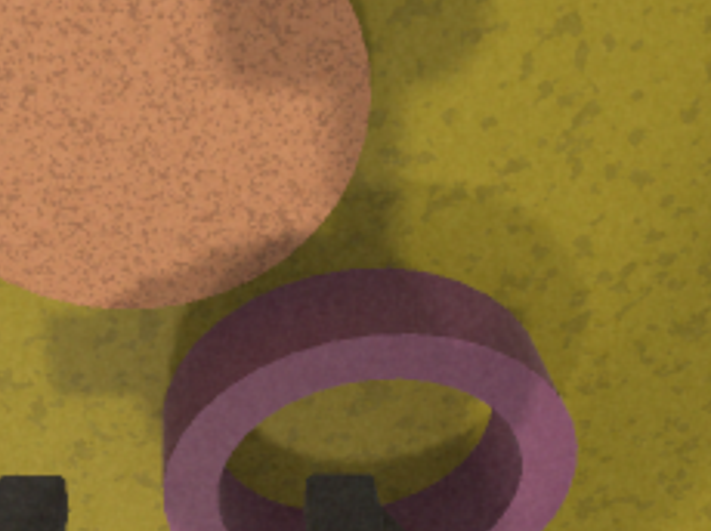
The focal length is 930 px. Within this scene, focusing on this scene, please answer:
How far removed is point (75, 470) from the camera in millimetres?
251

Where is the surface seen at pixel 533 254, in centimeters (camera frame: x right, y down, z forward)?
(4.1, -0.3, 23.2)

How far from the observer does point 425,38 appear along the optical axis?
0.193m

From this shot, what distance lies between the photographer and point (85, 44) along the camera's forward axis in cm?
17.5

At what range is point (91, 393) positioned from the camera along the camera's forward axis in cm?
23.5

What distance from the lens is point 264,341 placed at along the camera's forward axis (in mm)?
213

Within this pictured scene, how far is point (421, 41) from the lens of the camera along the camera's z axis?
0.193m

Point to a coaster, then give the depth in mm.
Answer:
(122, 84), 182 mm

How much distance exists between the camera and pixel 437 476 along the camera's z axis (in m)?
0.276

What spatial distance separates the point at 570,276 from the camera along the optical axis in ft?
0.783

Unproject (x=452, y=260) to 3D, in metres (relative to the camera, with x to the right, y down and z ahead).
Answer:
(0.022, -0.001, 0.229)
